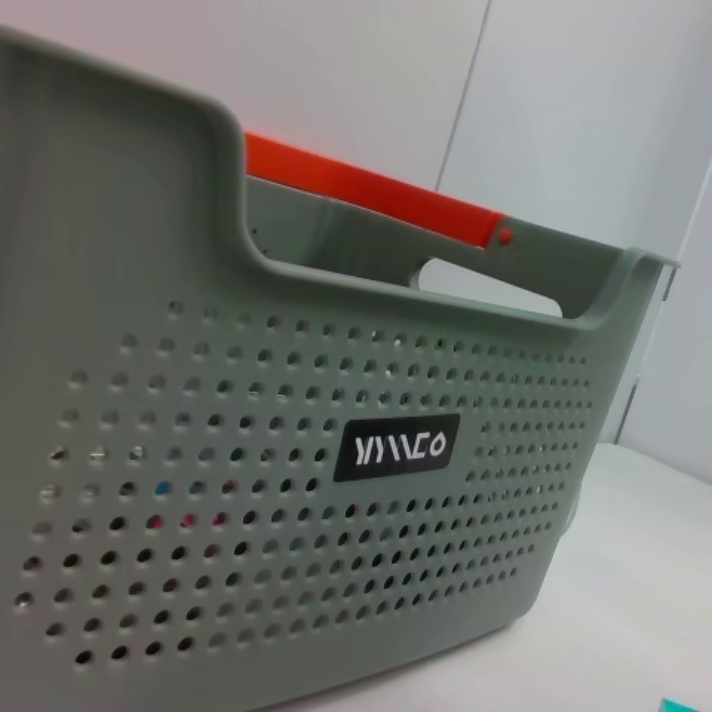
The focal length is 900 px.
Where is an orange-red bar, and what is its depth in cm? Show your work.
Position in the image: (282, 163)
Edges: (365, 207), (375, 173)
Apparent span = √((375 - 365)² + (207 - 173)²) = 35 px
Physical span ≈ 2.2 cm
Distance = focal length × physical span / apparent span = 900 × 2.2 / 35 = 56.6 cm
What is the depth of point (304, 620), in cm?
30.8
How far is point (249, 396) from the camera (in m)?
0.261
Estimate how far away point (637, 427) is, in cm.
96.7
